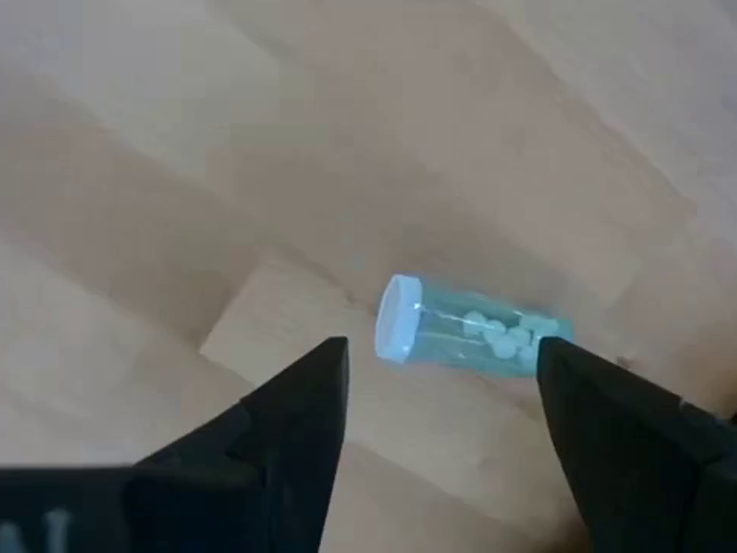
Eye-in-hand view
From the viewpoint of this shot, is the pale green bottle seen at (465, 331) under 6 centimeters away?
no
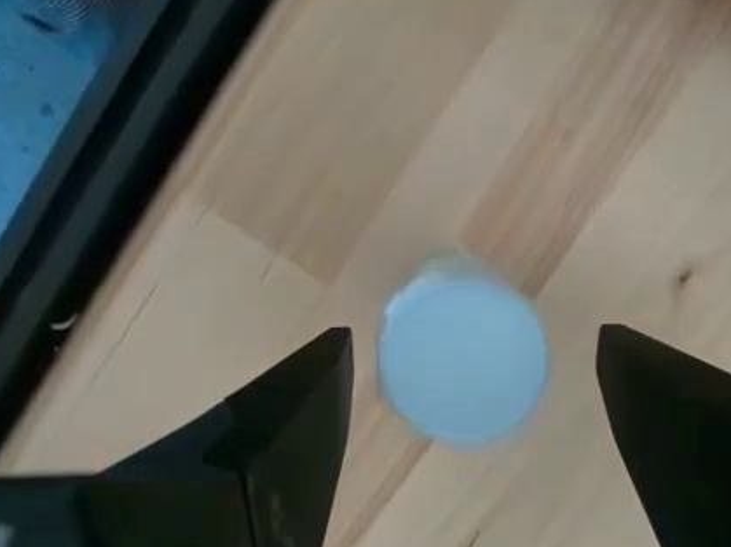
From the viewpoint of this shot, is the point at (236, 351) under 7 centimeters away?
no
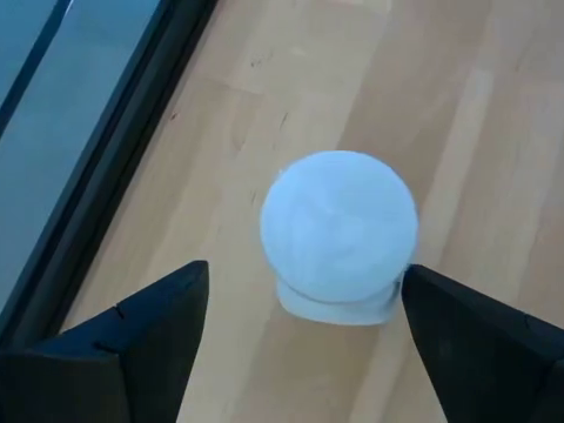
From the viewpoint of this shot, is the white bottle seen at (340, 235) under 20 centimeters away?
yes
